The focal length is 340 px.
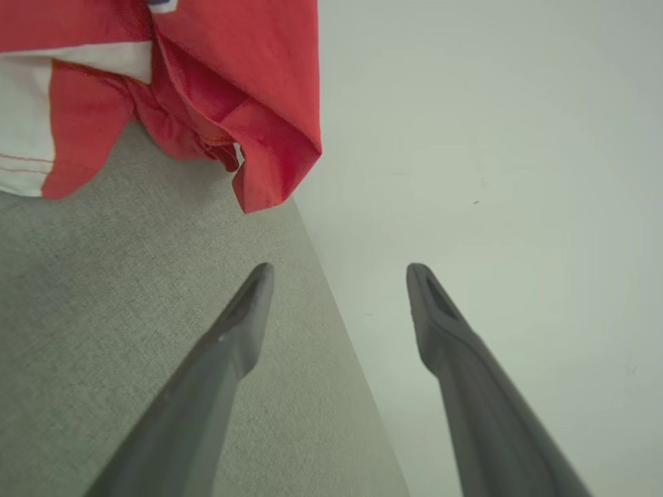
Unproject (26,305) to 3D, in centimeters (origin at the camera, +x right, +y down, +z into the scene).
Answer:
(-10.8, 2.0, 11.7)

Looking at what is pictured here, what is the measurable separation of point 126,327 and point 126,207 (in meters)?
0.057

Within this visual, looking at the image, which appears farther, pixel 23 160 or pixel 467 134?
pixel 467 134

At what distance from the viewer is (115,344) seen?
0.143 meters

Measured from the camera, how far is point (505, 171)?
50.2 cm

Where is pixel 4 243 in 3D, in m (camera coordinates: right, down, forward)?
(-0.114, -0.002, 0.114)

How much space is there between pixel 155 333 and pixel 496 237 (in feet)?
1.741

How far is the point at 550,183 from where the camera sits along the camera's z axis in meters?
0.502

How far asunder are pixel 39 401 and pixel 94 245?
0.061m

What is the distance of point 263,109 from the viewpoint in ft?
0.496

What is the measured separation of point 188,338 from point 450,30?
48.1 centimetres

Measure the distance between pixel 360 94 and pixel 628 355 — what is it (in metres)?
0.697

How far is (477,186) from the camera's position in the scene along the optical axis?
51.7cm

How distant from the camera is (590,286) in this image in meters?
0.571

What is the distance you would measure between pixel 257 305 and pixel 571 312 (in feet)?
2.259

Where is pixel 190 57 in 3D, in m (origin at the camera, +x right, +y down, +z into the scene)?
(-0.060, -0.081, 0.139)

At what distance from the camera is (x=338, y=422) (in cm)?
34.4

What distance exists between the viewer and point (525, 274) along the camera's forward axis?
22.62 inches

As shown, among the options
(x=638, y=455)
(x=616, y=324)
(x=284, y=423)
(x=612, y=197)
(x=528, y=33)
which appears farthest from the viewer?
(x=638, y=455)

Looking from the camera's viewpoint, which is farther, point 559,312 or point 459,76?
point 559,312

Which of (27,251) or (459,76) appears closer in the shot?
(27,251)

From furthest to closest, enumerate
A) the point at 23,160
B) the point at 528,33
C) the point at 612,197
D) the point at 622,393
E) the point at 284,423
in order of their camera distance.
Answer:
the point at 622,393
the point at 612,197
the point at 528,33
the point at 284,423
the point at 23,160

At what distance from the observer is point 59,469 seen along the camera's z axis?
116mm
